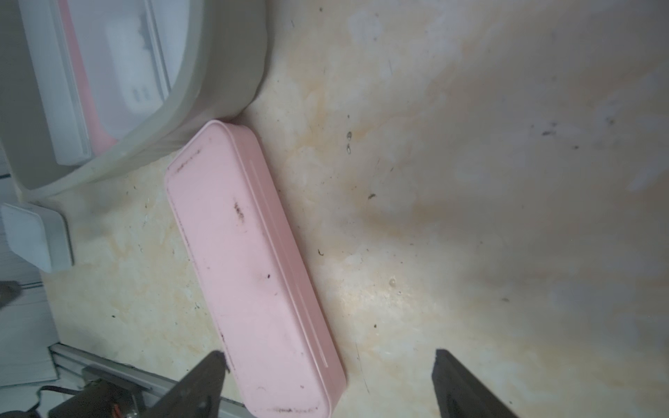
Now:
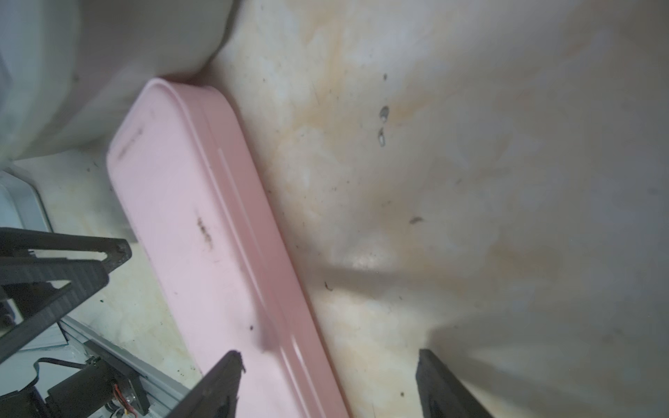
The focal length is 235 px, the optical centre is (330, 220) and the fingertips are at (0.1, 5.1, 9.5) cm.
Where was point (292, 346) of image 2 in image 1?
[296, 290]
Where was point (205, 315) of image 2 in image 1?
[232, 277]
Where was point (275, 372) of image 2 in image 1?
[284, 308]
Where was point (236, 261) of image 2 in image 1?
[260, 229]
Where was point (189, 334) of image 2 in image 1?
[217, 299]
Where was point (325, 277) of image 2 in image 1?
[318, 246]
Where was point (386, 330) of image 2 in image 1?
[360, 276]
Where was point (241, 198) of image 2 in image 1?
[263, 190]
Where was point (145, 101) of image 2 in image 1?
[205, 133]
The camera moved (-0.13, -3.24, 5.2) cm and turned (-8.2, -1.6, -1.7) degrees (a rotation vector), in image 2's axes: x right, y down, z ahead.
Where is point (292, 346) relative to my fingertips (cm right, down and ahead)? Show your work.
In image 1: (296, 290)
Lens distortion: small
With the camera's turn undone = (296, 290) rotated by (8.2, 1.6, 1.7) degrees = (302, 254)
Parallax in y = 254 - 346 = -92 px
Pixels from centre = 254 - 220 = 34 px
Depth = (focal length × move down - pixels from centre × move ahead) / parallax = (235 × (-3.24) - 34 × 5.2) / (-92) = (-761.4 - 176.8) / (-92) = -938.2 / (-92) = 10.2 cm
Right of the camera ≈ -1.6 cm
Down from the camera ≈ 5.1 cm
From the fingertips = (right, down, depth) - fingertips = (-1.6, 5.1, 10.2) - (0.1, 5.1, 9.5) = (-1.7, 0.0, 0.7) cm
Between the fingers? maybe
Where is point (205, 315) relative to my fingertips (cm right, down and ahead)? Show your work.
In image 1: (232, 277)
Lens distortion: small
With the camera's turn undone = (232, 277) rotated by (8.2, 1.6, 1.7) degrees = (241, 239)
Parallax in y = 239 - 315 = -76 px
Pixels from centre = 239 - 220 = 19 px
Depth = (focal length × move down - pixels from centre × move ahead) / parallax = (235 × (-3.24) - 19 × 5.2) / (-76) = (-761.4 - 98.8) / (-76) = -860.2 / (-76) = 11.3 cm
Right of the camera ≈ -6.0 cm
Down from the camera ≈ 4.2 cm
From the fingertips = (right, down, depth) - fingertips = (-6.0, 4.2, 11.3) - (0.1, 5.1, 9.5) = (-6.1, -0.9, 1.8) cm
Between the fingers? no
